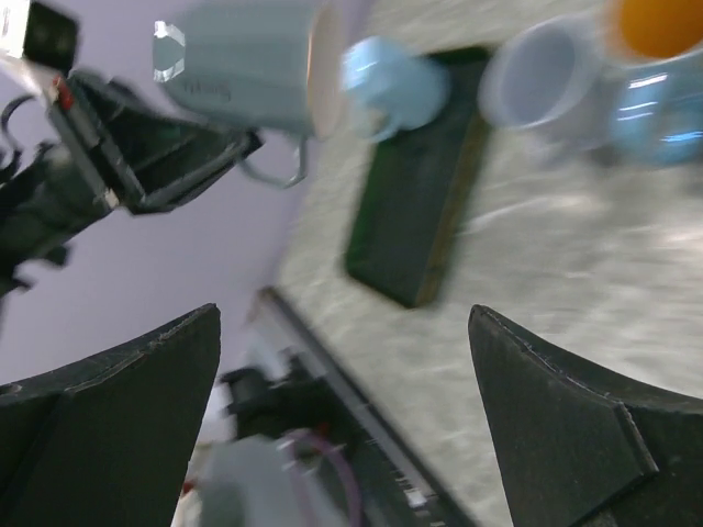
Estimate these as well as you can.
Distance (the spot at <664, 359>, the spot at <266, 193>) (cm): 63.7
estimated depth of the spot at <664, 359> (cm): 31.5
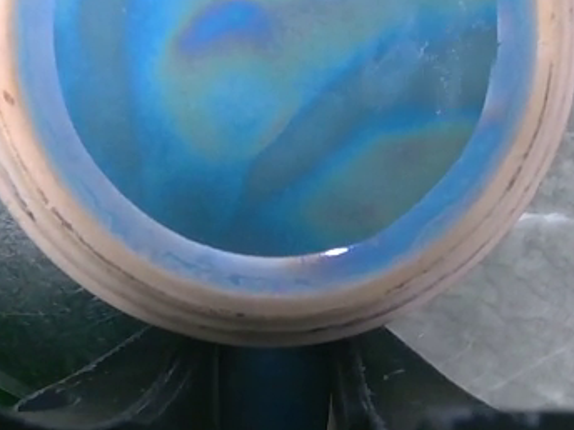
Distance (the spot at <474, 149>, the spot at <132, 12>) (cm): 5.0
estimated depth of the spot at <474, 149> (cm): 9.1
